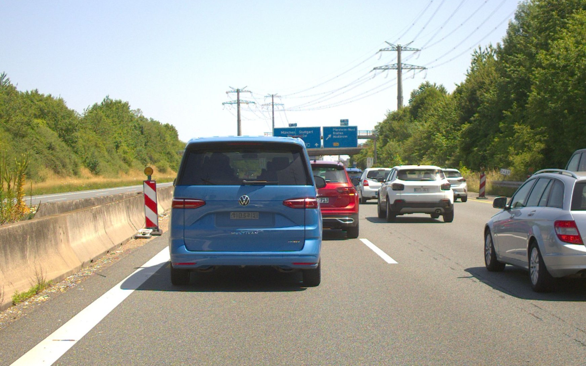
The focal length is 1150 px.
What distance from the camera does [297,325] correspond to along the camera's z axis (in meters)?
11.0

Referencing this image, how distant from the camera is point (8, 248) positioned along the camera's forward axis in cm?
1236

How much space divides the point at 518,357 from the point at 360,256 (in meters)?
10.1

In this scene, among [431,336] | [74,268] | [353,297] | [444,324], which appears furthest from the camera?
[74,268]

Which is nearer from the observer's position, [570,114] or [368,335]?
[368,335]

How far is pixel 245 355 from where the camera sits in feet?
30.1

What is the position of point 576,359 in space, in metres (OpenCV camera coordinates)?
(2.24, 1.38, 9.11)

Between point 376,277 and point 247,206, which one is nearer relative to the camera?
point 247,206

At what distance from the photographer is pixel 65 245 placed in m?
15.6

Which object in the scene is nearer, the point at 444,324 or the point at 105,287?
the point at 444,324

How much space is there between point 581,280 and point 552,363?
14.2 ft

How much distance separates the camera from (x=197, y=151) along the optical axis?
13928mm

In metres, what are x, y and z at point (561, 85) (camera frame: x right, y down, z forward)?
(14.63, -5.31, 62.72)

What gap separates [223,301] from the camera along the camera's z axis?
12.9 meters

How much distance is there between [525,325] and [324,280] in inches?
143

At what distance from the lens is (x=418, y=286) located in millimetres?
14456

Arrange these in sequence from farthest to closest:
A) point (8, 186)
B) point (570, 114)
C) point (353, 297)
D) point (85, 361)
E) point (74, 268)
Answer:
point (570, 114)
point (74, 268)
point (8, 186)
point (353, 297)
point (85, 361)

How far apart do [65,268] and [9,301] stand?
334cm

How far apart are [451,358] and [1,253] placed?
17.1ft

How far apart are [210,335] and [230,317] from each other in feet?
3.84

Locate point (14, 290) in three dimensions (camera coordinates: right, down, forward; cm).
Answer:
(-293, 113, 1210)

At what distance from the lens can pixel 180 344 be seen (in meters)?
9.67

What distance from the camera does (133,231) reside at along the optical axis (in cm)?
2284
